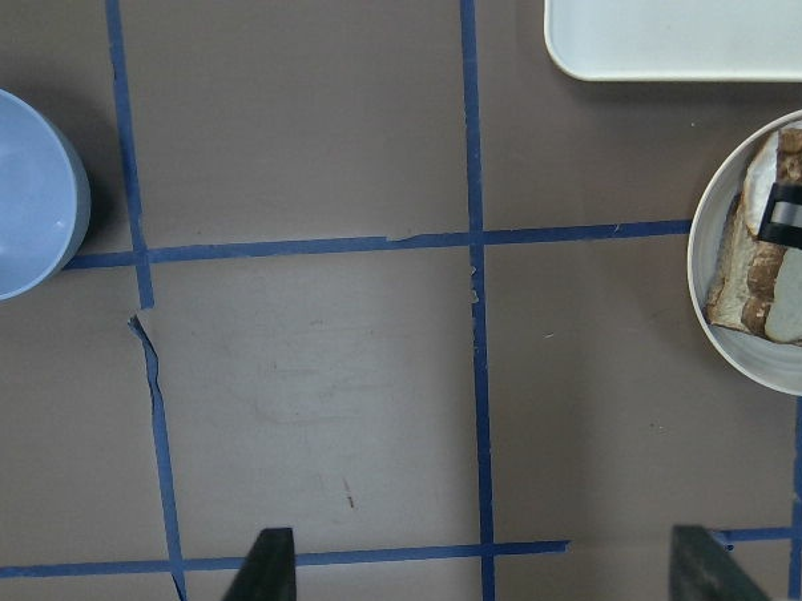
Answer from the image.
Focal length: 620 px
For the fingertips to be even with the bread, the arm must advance 0.248 m.
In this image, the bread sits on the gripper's right.
